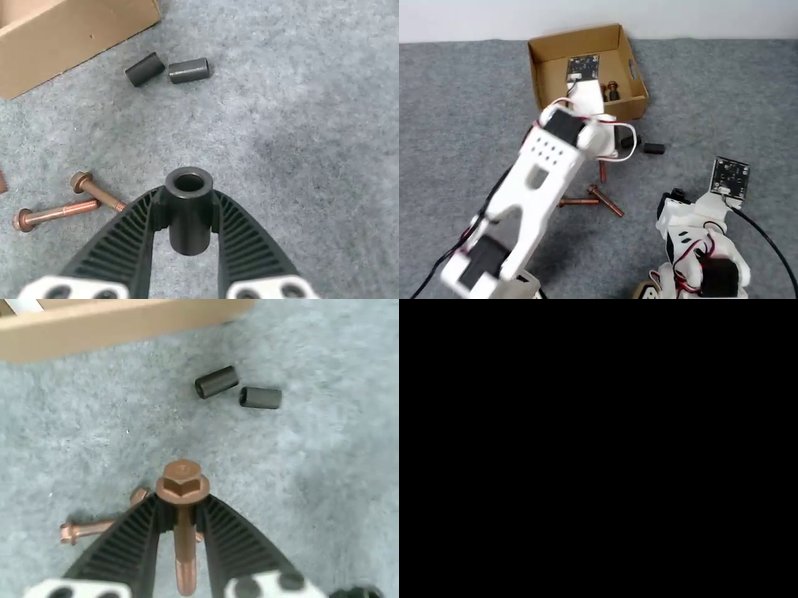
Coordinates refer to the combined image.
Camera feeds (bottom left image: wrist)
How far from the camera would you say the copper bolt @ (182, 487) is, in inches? 4.3
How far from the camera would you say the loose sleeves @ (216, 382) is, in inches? 9.4
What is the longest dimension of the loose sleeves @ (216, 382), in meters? 0.038
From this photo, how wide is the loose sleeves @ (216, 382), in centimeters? 1.8
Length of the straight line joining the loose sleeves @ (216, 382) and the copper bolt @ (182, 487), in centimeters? 14.9
